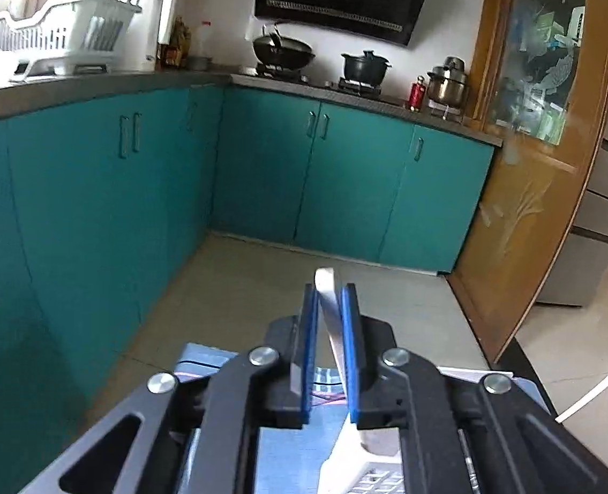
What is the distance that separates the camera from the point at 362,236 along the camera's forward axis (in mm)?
1580

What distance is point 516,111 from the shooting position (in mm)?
1193

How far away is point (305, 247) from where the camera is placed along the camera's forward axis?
163.0 centimetres

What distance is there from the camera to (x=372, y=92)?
4.835ft

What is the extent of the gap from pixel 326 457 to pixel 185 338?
824mm

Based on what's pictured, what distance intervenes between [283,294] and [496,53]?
66.08 inches

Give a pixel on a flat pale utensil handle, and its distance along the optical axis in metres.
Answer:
(328, 282), 0.122 metres

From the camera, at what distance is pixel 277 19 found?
1.497 metres

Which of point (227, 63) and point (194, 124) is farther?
point (227, 63)

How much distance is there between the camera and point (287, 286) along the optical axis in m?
1.379

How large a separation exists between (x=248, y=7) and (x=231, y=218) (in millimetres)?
1220

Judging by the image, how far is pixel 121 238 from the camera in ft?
2.542

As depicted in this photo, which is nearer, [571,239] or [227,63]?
[571,239]

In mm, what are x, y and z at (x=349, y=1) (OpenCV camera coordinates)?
(217, -1264, 1351)

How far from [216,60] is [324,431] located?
1.916 metres

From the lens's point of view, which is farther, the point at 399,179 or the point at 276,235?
the point at 276,235

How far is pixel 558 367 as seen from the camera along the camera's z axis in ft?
3.646

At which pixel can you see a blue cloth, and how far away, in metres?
(286, 485), 0.272 metres

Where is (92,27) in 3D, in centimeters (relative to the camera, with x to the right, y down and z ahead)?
(-46.8, -44.5, 47.6)

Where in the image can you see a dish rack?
(60, 30)

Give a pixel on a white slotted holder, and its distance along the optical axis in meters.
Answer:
[366,475], 0.191 meters
